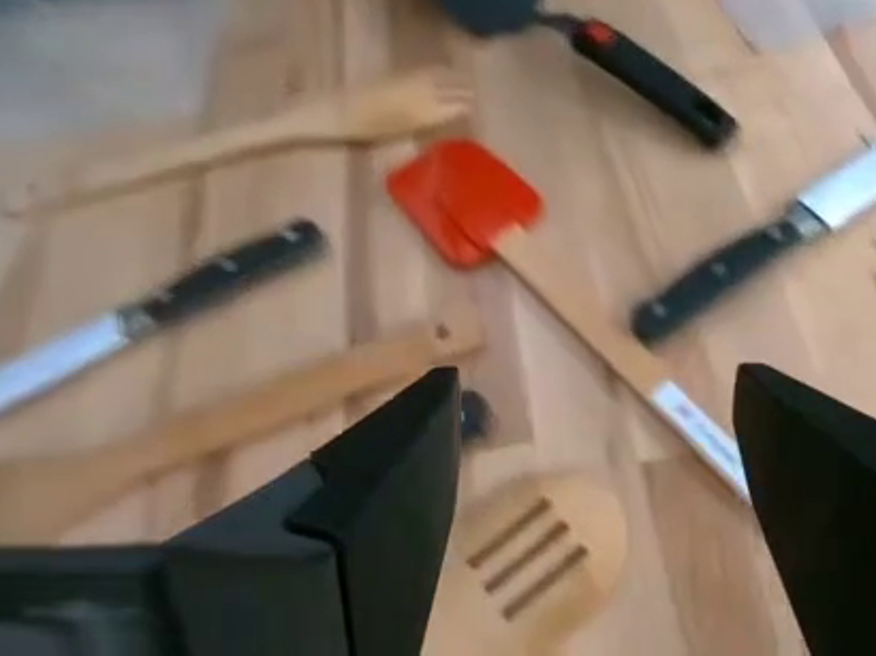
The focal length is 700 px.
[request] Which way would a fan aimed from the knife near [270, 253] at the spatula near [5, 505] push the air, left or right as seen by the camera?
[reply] Left
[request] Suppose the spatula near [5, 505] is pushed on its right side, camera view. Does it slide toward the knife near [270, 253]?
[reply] No
